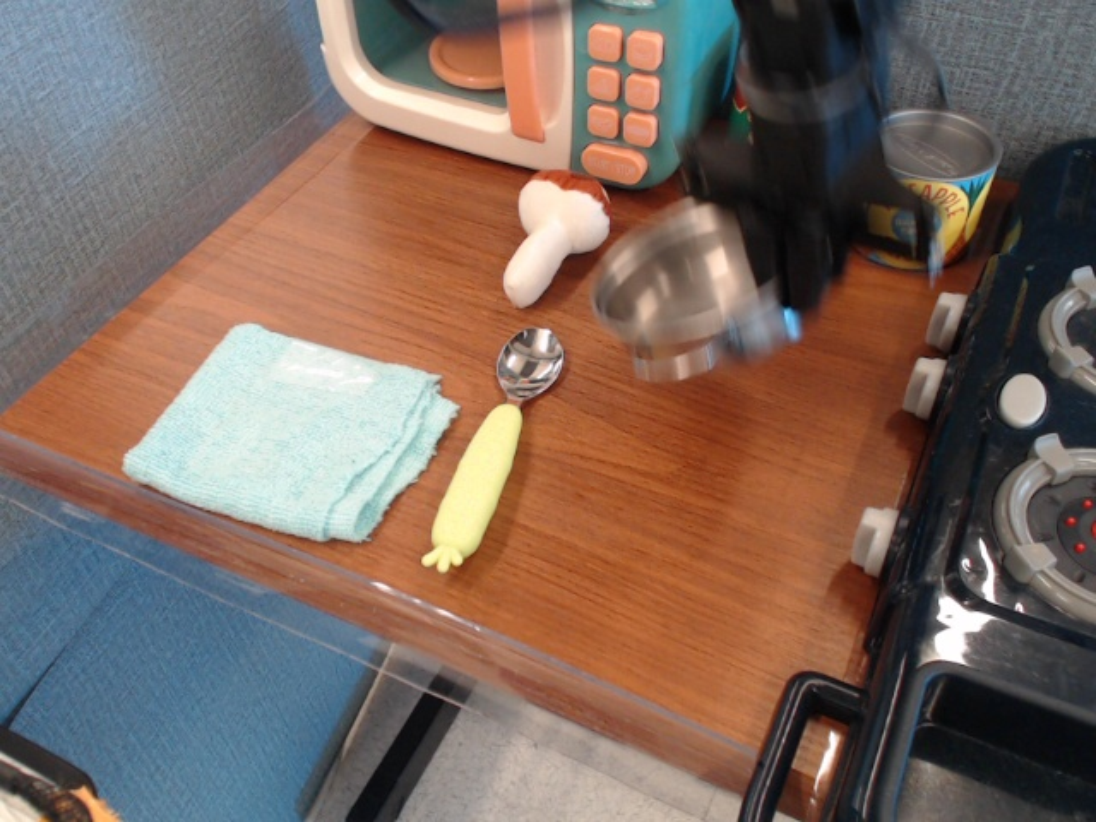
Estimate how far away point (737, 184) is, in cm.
39.7
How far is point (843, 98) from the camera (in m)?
0.324
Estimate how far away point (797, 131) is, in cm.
33.9
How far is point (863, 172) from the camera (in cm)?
36.2
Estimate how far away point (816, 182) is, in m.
0.351
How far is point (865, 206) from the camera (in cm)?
35.2
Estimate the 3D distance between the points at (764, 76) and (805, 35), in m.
0.023
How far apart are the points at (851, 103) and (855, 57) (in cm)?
1.8
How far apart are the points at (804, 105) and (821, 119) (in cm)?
1.2
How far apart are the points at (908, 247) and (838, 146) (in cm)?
4.4
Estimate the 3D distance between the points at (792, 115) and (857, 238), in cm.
6.2
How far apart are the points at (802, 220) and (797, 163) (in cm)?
3.3
